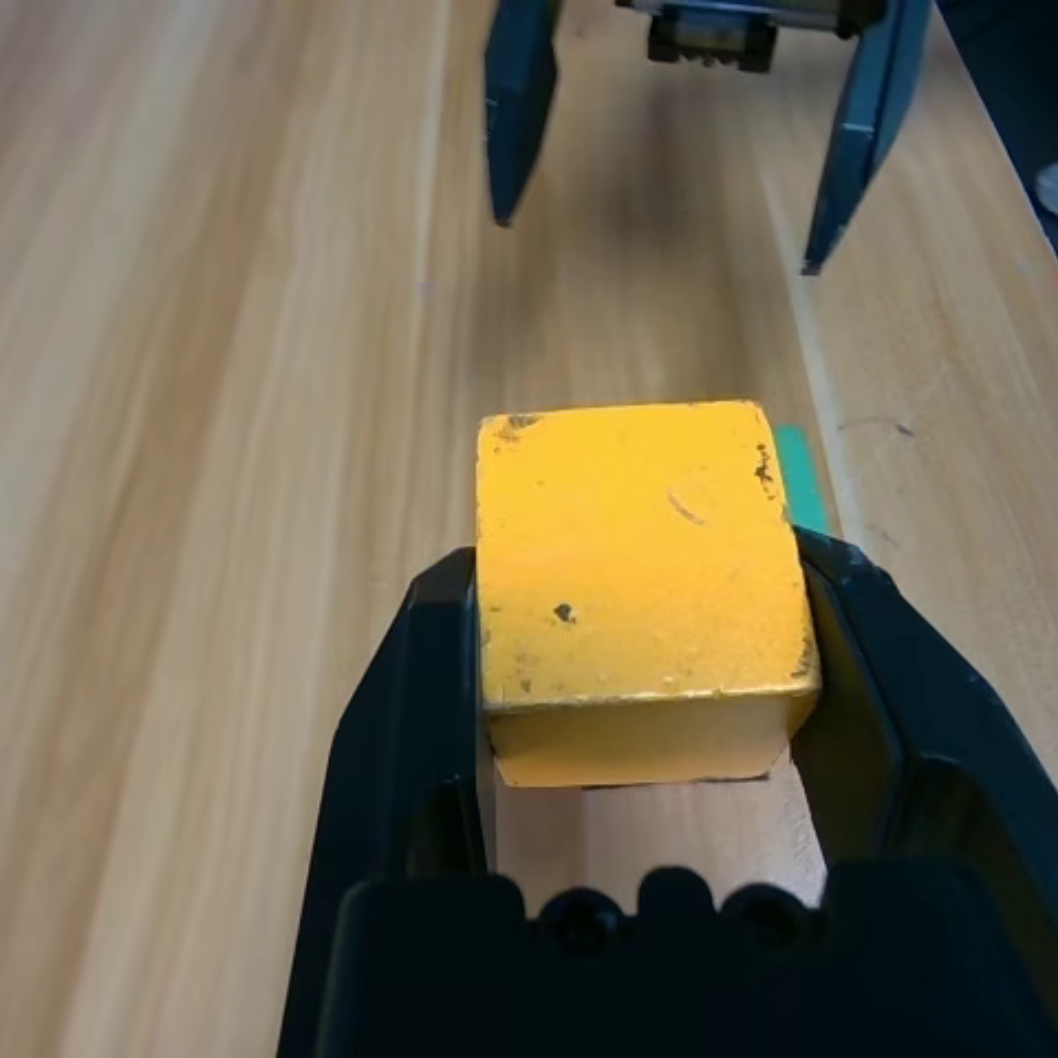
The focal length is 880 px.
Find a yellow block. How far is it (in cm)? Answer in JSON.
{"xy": [638, 587], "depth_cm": 10.7}
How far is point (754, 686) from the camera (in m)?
0.100
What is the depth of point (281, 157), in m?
0.403
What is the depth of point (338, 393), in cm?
32.3
